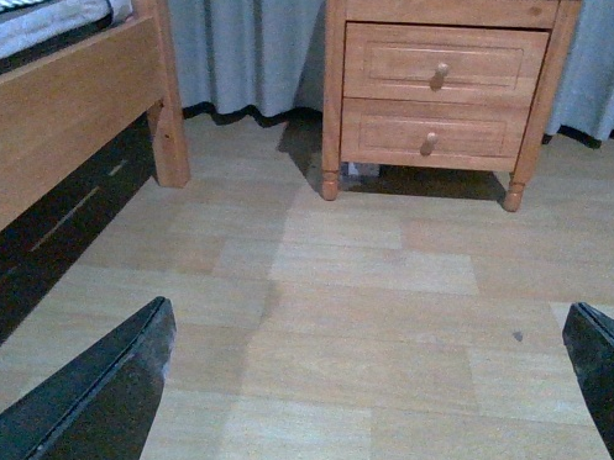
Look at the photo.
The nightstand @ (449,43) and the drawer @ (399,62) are 9.3cm apart.
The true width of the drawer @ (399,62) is 13.4cm.
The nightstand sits 89.2cm from the camera.
